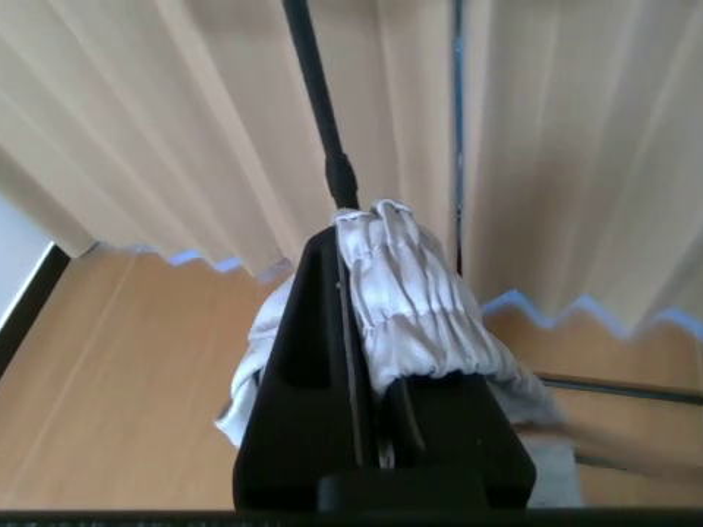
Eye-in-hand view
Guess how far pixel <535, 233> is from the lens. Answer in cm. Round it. 103 centimetres
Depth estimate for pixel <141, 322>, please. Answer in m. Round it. 1.51 metres
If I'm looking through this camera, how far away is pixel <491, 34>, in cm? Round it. 63 centimetres
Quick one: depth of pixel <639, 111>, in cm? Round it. 73 centimetres
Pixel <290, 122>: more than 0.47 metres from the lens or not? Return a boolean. True
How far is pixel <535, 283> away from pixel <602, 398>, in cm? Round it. 30 centimetres
